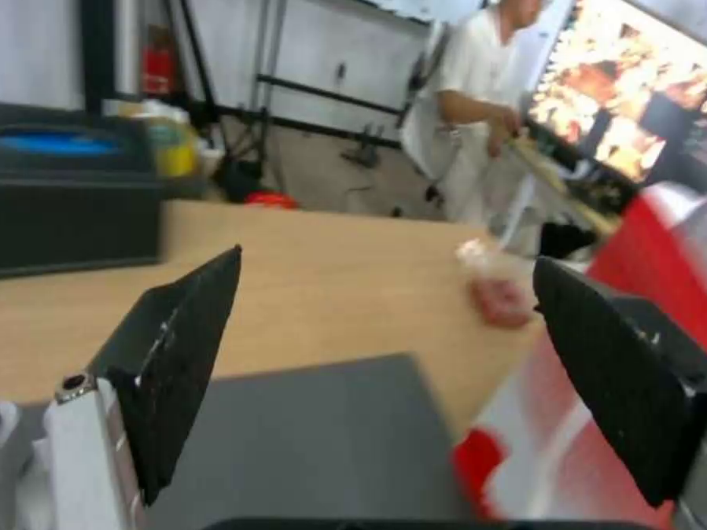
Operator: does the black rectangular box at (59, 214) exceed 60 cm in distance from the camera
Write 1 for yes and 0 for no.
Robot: 0
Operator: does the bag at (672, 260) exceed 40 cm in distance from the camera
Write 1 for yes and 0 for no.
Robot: 0
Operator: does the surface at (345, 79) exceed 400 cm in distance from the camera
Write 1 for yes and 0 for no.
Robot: 0
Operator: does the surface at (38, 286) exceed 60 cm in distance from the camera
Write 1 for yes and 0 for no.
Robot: 0
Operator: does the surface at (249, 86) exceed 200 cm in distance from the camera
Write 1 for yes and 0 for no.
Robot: 1
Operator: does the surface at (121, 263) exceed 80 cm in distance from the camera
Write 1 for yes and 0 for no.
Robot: 0
